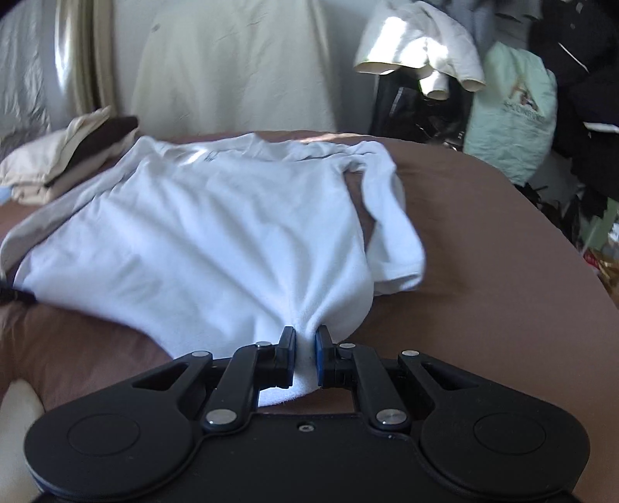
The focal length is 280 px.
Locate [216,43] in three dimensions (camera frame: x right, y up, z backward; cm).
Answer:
(-29.3, 73.7, -71.7)

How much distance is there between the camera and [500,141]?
0.74 metres

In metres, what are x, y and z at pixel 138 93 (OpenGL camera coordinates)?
(-0.664, 0.682, -0.858)

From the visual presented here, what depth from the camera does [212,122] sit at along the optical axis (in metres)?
0.83

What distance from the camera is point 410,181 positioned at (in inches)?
17.87

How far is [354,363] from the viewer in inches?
3.39

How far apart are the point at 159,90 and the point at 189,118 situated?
19.6 cm

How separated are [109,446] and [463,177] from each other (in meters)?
0.62

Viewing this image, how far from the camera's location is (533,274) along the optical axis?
0.898 ft

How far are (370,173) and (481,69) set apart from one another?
2.027 ft

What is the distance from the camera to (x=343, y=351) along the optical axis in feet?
0.32

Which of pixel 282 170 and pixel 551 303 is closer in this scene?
pixel 551 303

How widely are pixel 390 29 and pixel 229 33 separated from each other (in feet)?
1.71

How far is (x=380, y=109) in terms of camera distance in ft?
2.85

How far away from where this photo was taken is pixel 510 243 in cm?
32.5

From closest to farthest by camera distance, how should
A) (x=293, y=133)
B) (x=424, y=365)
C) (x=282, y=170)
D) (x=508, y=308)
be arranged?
(x=424, y=365) → (x=508, y=308) → (x=282, y=170) → (x=293, y=133)

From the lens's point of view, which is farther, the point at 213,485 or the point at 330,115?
the point at 330,115

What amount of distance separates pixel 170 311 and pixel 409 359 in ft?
0.58

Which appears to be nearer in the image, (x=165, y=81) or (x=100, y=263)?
(x=100, y=263)

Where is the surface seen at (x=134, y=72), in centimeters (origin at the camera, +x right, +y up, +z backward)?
(-90.2, 101.9, -106.8)

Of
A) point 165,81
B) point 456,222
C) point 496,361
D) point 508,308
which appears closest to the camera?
point 496,361

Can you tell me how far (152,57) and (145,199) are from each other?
2.895 ft

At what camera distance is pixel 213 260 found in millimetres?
265
